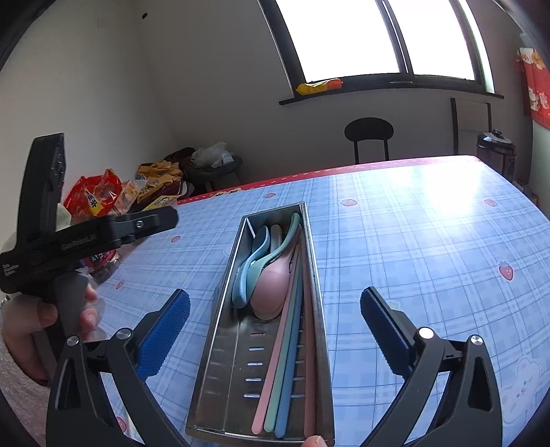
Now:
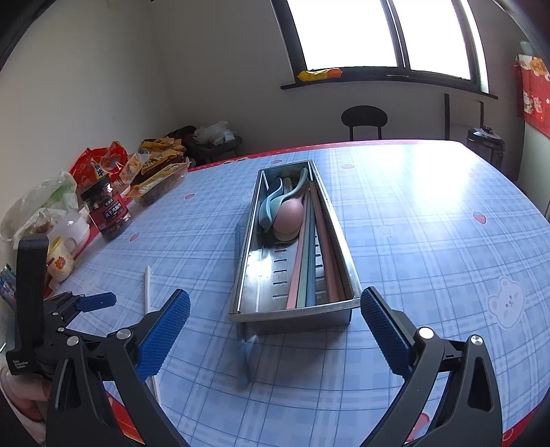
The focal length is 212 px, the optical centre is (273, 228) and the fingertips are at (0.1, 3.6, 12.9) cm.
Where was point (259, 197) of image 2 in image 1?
[237, 258]
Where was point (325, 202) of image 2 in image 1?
[312, 272]
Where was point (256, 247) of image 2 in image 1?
[230, 327]
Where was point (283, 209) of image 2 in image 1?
[263, 280]
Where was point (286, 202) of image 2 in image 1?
[268, 268]
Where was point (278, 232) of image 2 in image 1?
[256, 310]
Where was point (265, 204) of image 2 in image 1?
[241, 272]
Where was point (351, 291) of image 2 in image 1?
[325, 429]
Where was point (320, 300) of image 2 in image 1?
[297, 408]
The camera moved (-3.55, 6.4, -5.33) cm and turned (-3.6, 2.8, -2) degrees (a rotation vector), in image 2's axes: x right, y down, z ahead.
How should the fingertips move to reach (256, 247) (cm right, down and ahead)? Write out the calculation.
Same point in image 1: (230, 327)
Lens distortion: too large to triangulate
Depth by eye ≈ 23.0 cm
Right of the camera = (x - centre x) × depth / focal length = (256 - 273) × 23.0 / 212 = -1.8 cm
Down from the camera = (y - centre y) × depth / focal length = (247 - 228) × 23.0 / 212 = 2.1 cm
From the fingertips = (right, down, depth) - fingertips = (-1.8, 2.1, 23.0) - (0.1, 3.6, 12.9) = (-1.9, -1.5, 10.1) cm
Between the fingers? no
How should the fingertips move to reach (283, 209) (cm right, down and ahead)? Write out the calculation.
Same point in image 1: (263, 280)
Lens distortion: small
Without the rotation = (263, 280) rotated by (3.6, -2.8, 2) degrees = (251, 266)
Parallax in y = 266 - 209 = 57 px
Pixels from centre = 266 - 228 = 38 px
Depth = (focal length × move down - pixels from centre × move ahead) / parallax = (212 × 6.4 - 38 × (-5.33)) / 57 = (1356.8 - (-202.54)) / 57 = 1559.34 / 57 = 27.4 cm
Right of the camera = (x - centre x) × depth / focal length = (283 - 273) × 27.4 / 212 = 1.3 cm
Down from the camera = (y - centre y) × depth / focal length = (209 - 228) × 27.4 / 212 = -2.5 cm
From the fingertips = (right, down, depth) - fingertips = (1.3, -2.5, 27.4) - (0.1, 3.6, 12.9) = (1.2, -6.1, 14.5) cm
Between the fingers? no
